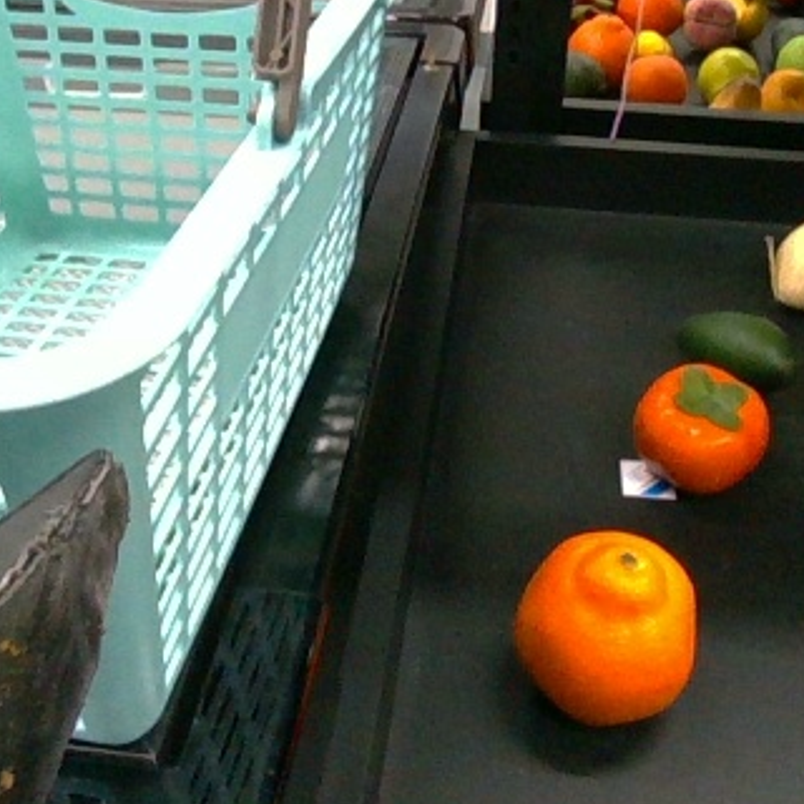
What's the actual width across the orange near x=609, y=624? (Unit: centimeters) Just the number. 9.2
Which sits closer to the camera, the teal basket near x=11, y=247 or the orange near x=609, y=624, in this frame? orange
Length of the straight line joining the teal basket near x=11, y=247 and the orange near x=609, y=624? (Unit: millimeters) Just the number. 381
